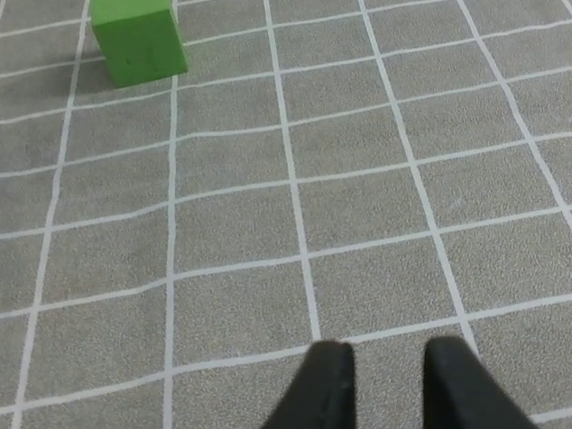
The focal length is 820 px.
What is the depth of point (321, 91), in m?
0.376
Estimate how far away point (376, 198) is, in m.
0.317
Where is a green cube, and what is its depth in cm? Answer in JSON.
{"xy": [138, 41], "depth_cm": 38.3}
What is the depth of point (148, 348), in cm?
27.5
